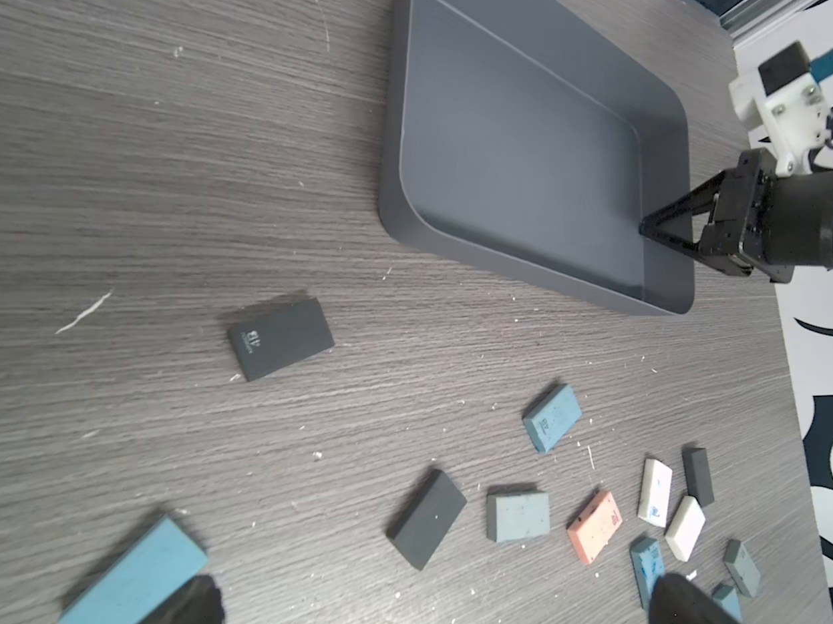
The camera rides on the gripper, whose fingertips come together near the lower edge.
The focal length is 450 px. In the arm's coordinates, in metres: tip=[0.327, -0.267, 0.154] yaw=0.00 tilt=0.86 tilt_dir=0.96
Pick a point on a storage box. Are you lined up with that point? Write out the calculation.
Storage box: pixel (524, 151)
Going straight down, the gripper lands at: (263, 520)
Gap right in the picture ≈ 0.169 m
Gap up in the picture ≈ 0.233 m
Picture right, in the arm's axes = (cos(yaw), sin(yaw)) = (cos(0.00), sin(0.00)) = (1.000, 0.000)
Picture up, in the arm's axes = (-sin(yaw), cos(yaw)) = (0.000, 1.000)
Move = gap right · picture right + gap up · picture up = 0.169 · (1.000, 0.000) + 0.233 · (0.000, 1.000) = (0.169, 0.233) m
Target = tip + move = (0.327, -0.267) + (0.169, 0.233) = (0.496, -0.034) m
Distance to move = √(0.169² + 0.233²) = 0.288 m
Lined up (within 0.02 m)? 0.288 ≥ 0.02, so no
